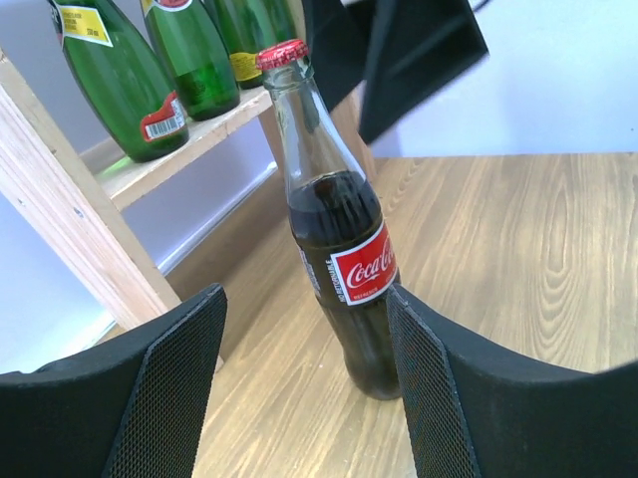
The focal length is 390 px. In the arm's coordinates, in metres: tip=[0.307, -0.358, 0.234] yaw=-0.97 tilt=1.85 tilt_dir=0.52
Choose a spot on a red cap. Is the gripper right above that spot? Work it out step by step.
Red cap: pixel (291, 50)
Spot straight below the gripper: below the image
Gap right in the image ≈ 0.013 m
Gap up in the image ≈ 0.098 m
Image right, in the arm's axes = (cos(yaw), sin(yaw)) = (cos(-0.97), sin(-0.97)) = (0.565, -0.825)
Image up, in the arm's axes = (-sin(yaw), cos(yaw)) = (0.825, 0.565)
Move = gap right · image right + gap up · image up = 0.013 · (0.565, -0.825) + 0.098 · (0.825, 0.565) = (0.088, 0.045) m
Target = tip + move = (0.307, -0.358) + (0.088, 0.045) = (0.395, -0.313) m
Length of the move = √(0.088² + 0.045²) = 0.099 m
Lined up (within 0.02 m)? 0.099 ≥ 0.02, so no
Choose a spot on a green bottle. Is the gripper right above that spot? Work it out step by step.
Green bottle: pixel (123, 80)
Spot straight below the gripper: below the image
Gap right in the image ≈ -0.134 m
Gap up in the image ≈ 0.213 m
Image right, in the arm's axes = (cos(yaw), sin(yaw)) = (cos(-0.97), sin(-0.97)) = (0.565, -0.825)
Image up, in the arm's axes = (-sin(yaw), cos(yaw)) = (0.825, 0.565)
Move = gap right · image right + gap up · image up = -0.134 · (0.565, -0.825) + 0.213 · (0.825, 0.565) = (0.100, 0.231) m
Target = tip + move = (0.307, -0.358) + (0.100, 0.231) = (0.407, -0.127) m
Length of the move = √(0.100² + 0.231²) = 0.252 m
Lined up (within 0.02 m)? 0.252 ≥ 0.02, so no
